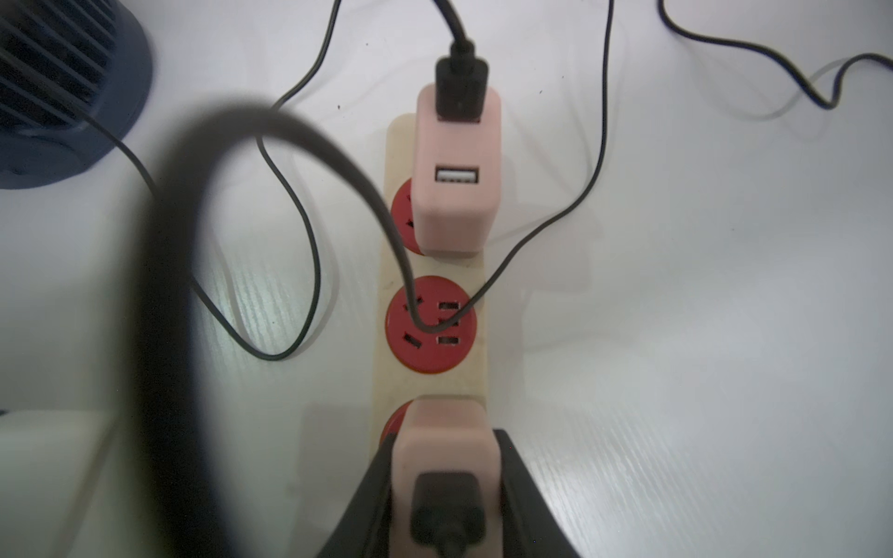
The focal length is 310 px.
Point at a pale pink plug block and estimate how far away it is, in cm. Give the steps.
Position in the image: (454, 208)
Endpoints: (413, 168), (501, 174)
Apparent span = sqrt((501 - 413)**2 + (174 - 168)**2) = 88 px
Real span ~ 2.5 cm
Depth = focal length * real span / apparent span = 310 * 2.5 / 88 = 8.8 cm
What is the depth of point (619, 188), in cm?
16.9
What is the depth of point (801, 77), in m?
0.183
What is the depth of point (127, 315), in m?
0.154
